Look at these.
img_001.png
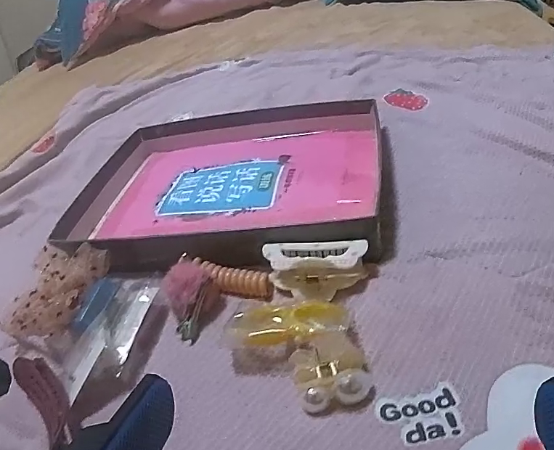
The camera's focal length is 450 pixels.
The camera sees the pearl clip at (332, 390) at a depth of 9.7 inches.
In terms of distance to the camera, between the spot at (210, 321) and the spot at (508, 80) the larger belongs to the spot at (508, 80).
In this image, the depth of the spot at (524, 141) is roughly 16.0 inches.
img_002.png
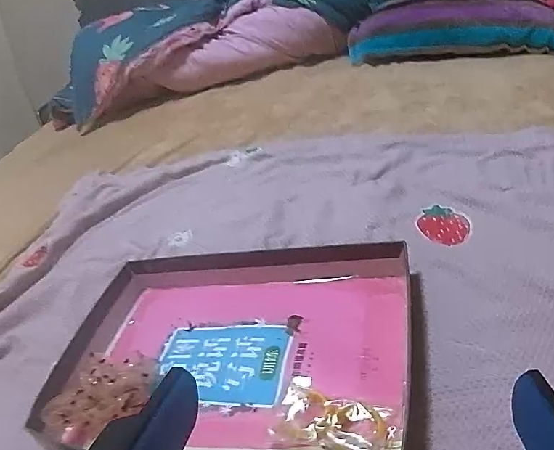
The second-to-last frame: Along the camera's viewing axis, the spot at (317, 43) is 33.6 inches out.
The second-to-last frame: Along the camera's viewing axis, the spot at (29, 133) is 33.0 inches out.
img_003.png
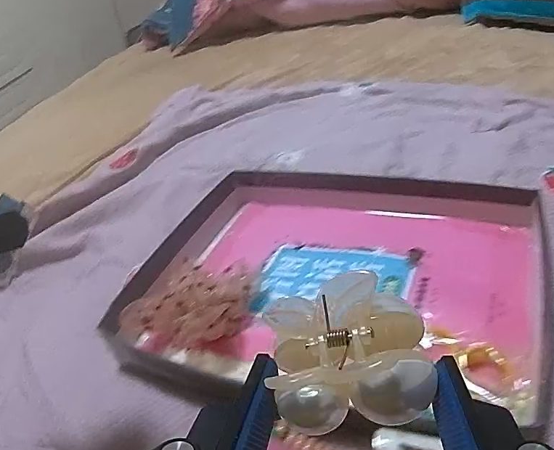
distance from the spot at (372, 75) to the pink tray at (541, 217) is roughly 20.2 inches
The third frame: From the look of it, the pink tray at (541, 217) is 12.1 inches from the camera.
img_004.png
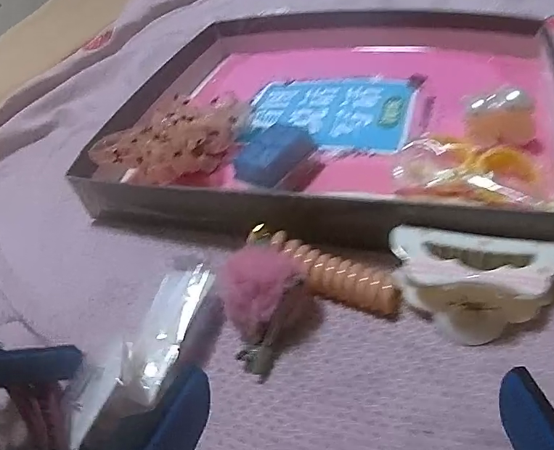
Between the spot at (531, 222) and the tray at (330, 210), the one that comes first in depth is the spot at (531, 222).
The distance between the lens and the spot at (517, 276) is 6.3 inches.
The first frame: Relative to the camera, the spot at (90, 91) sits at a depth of 32.7 inches.
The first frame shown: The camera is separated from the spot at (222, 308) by 12.6 inches.
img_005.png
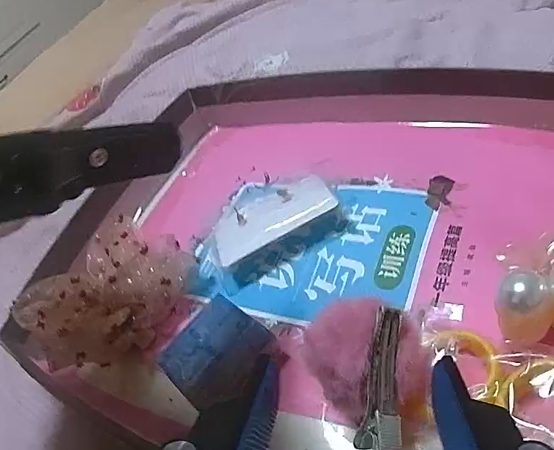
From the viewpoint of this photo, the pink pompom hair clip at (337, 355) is 5.2 inches away.
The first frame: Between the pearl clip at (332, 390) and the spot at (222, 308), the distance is 4.3 inches.
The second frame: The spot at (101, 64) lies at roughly 49.8 inches from the camera.
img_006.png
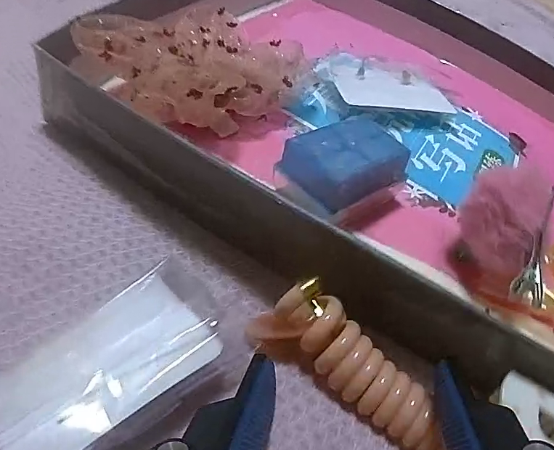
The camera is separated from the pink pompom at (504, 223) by 5.3 inches.
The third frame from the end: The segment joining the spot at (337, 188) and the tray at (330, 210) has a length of 2.0 inches.
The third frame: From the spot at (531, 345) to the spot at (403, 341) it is 7.6 inches.
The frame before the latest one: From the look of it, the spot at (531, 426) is 4.7 inches from the camera.
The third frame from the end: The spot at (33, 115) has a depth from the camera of 16.9 inches.
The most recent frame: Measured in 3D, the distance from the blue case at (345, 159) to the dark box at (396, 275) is 2.1 inches.
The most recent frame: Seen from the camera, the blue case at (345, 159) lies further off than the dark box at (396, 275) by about 1.5 inches.
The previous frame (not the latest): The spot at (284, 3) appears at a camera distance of 18.8 inches.
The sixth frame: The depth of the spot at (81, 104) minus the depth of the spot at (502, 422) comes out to 2.7 inches.
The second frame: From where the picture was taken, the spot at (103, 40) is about 50.6 inches away.
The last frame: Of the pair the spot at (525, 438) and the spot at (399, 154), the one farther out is the spot at (399, 154).
